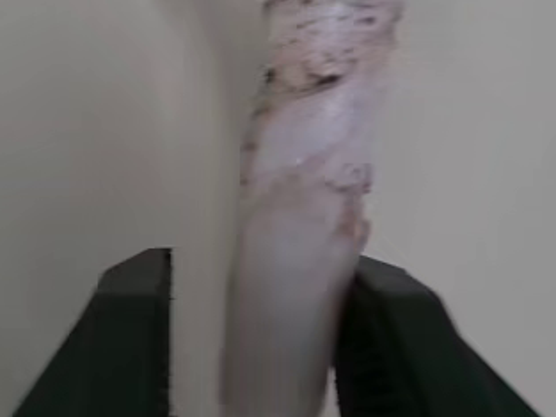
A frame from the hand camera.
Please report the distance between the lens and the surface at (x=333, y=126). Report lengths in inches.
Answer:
It's about 3.2 in away.
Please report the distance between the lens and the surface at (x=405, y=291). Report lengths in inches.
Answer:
It's about 3.2 in away.
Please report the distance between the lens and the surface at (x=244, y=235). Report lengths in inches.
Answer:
It's about 3.3 in away.
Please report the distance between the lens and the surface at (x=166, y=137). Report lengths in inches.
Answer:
It's about 4.6 in away.
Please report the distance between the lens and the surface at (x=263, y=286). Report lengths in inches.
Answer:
It's about 3.3 in away.
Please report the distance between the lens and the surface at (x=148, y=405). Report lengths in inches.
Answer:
It's about 2.5 in away.
